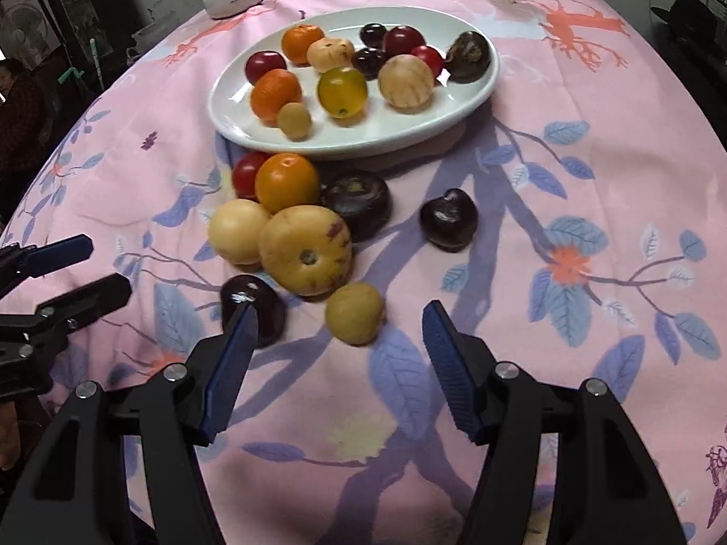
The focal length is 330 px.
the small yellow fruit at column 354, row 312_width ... 3 centimetres
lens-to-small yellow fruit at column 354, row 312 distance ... 14 centimetres
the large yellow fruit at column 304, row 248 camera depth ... 15 centimetres
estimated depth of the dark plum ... 15 centimetres
